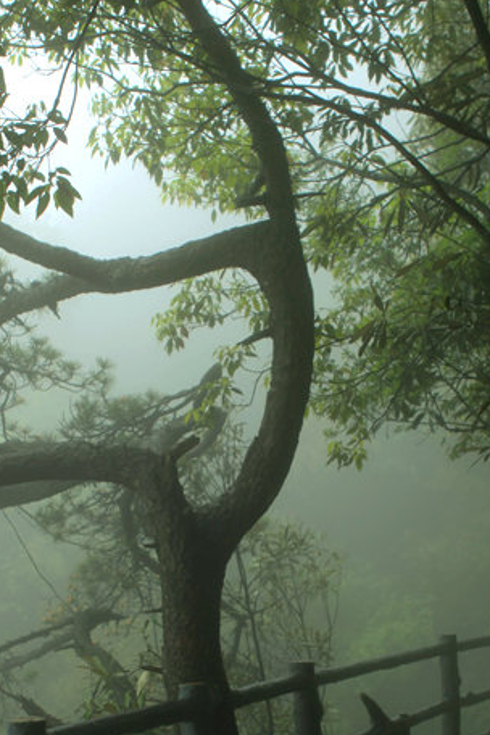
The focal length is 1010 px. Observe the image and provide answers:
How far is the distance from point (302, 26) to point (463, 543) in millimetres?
27023

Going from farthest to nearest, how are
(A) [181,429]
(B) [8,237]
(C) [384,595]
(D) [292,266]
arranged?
(C) [384,595] → (A) [181,429] → (B) [8,237] → (D) [292,266]

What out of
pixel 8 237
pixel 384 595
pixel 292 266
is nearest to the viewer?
pixel 292 266

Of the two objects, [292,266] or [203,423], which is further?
[203,423]

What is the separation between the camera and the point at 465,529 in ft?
105

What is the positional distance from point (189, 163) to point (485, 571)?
24.5 metres

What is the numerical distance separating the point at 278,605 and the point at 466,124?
7.51 meters

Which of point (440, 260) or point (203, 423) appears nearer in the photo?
point (440, 260)

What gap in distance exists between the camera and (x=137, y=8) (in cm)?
572

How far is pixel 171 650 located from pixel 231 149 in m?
3.73

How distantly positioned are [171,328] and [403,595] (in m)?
23.5

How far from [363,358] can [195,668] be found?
129 inches

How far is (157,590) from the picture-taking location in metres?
10.4

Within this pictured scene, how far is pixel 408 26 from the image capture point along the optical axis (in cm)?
705

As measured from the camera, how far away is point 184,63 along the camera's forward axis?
6.32 meters

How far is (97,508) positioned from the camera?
9482mm

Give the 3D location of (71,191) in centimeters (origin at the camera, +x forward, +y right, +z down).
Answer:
(453, -74, -73)

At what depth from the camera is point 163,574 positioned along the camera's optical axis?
4.68 meters

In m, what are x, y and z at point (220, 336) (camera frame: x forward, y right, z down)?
(57.64, -1.41, -1.56)

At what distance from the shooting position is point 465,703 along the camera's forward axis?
6081 mm

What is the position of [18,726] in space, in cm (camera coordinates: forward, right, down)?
(251, -59, 93)

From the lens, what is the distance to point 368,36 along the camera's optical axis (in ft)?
20.0

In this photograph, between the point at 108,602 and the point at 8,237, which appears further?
the point at 108,602
